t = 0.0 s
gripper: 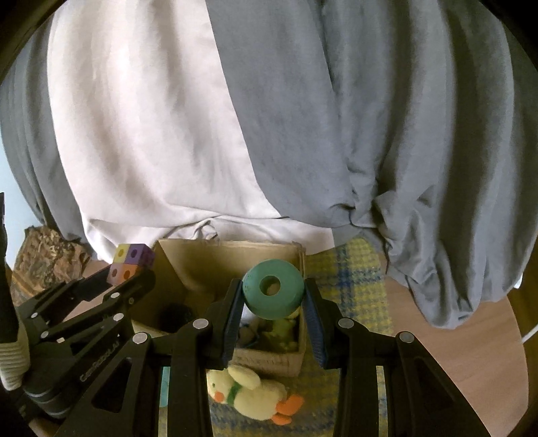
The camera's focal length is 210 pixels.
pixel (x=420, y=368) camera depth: 4.6cm.
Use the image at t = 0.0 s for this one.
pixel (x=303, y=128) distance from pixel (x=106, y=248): 46.9cm.
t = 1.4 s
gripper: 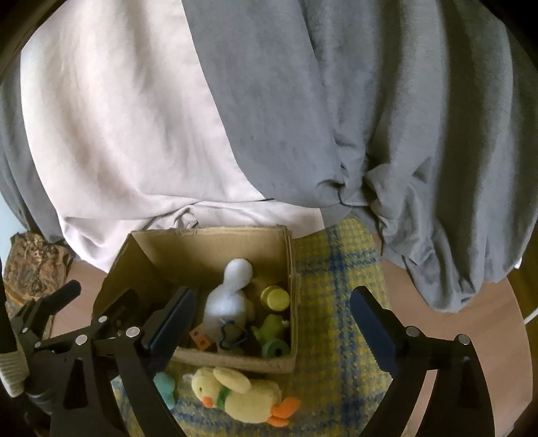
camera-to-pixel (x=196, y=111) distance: 29.7cm.
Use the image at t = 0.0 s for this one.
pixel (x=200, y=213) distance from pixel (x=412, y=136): 42.1cm.
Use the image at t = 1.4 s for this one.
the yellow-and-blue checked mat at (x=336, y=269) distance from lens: 36.6cm.
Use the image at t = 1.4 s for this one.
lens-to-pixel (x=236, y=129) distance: 31.1cm.
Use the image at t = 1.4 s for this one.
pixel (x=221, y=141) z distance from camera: 34.7cm.
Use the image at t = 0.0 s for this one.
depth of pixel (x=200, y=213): 44.0cm.
